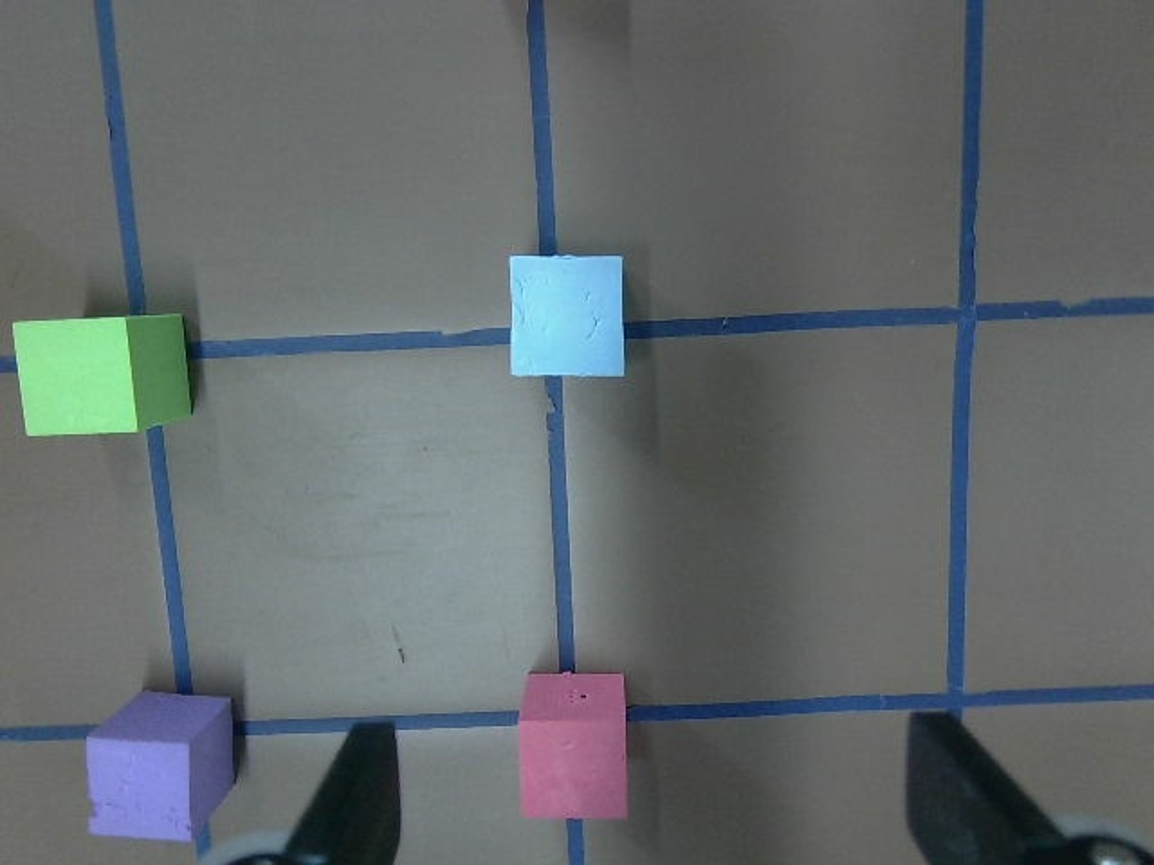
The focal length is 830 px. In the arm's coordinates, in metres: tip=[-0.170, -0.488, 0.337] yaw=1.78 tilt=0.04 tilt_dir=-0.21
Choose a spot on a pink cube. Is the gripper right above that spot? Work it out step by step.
Pink cube: at (574, 745)
Going straight down, the gripper lands at: (612, 447)
Error right in the picture: about -0.025 m
Error up in the picture: about -0.164 m
Picture right, in the arm's axes = (cos(yaw), sin(yaw)) = (cos(1.78), sin(1.78)) = (-0.208, 0.978)
Picture up, in the arm's axes = (-sin(yaw), cos(yaw)) = (-0.978, -0.208)
Move = error right * picture right + error up * picture up = -0.025 * (-0.208, 0.978) + (-0.164) * (-0.978, -0.208) = (0.166, 0.010) m
New position = tip + move = (-0.170, -0.488) + (0.166, 0.010) = (-0.004, -0.478) m
Distance to move = sqrt(0.166^2 + 0.010^2) = 0.166 m
Lined up (within 0.02 m)? 0.166 >= 0.02, so no
